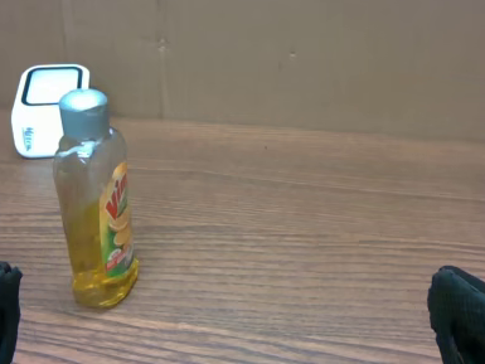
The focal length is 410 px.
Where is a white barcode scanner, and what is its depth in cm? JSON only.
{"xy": [49, 81], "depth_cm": 54.6}
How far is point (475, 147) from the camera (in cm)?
59.5
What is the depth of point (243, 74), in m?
0.606
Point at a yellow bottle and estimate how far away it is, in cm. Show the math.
Position in the image: (91, 180)
Edge pixels: (59, 202), (126, 194)
Span in the image = √((126 - 59)² + (202 - 194)²) = 67 px
Physical span ≈ 4.6 cm
Distance = focal length · physical span / span in the image = 410 · 4.6 / 67 = 28.1 cm
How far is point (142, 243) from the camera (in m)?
0.381
